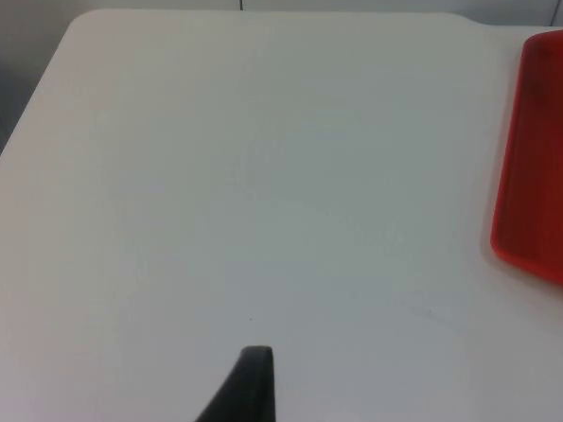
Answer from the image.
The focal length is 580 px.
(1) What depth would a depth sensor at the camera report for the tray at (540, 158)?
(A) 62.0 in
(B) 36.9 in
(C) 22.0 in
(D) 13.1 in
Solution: C
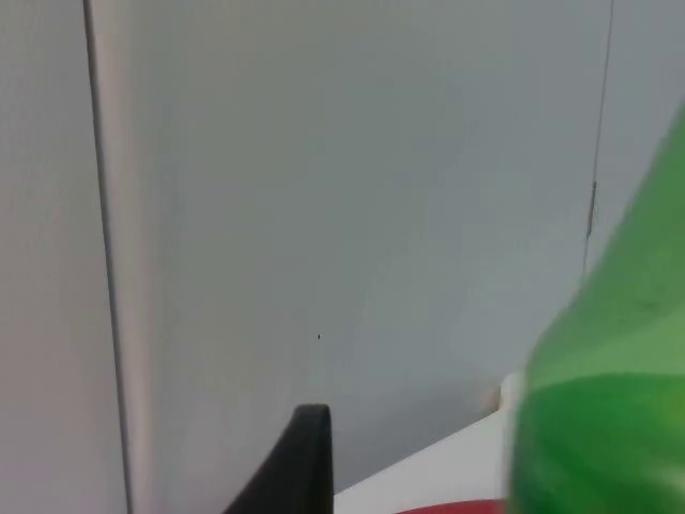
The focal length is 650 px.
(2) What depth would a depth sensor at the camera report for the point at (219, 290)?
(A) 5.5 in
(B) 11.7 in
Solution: B
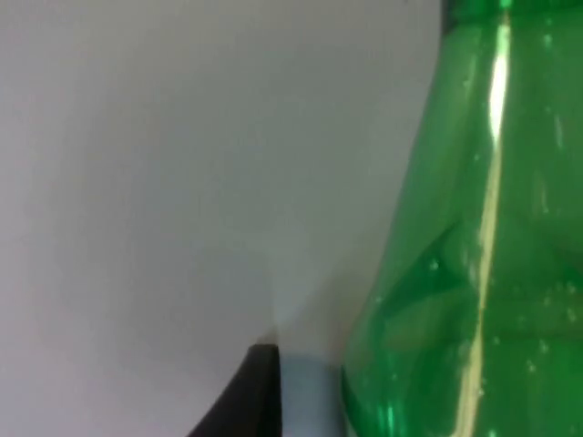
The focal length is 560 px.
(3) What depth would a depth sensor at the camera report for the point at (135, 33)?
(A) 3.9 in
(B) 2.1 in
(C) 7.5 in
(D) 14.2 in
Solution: A
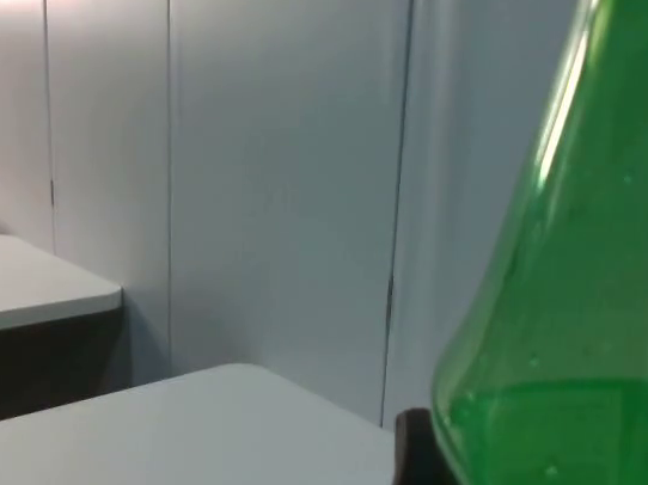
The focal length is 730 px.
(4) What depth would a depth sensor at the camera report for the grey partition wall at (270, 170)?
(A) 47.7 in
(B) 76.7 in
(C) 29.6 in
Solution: C
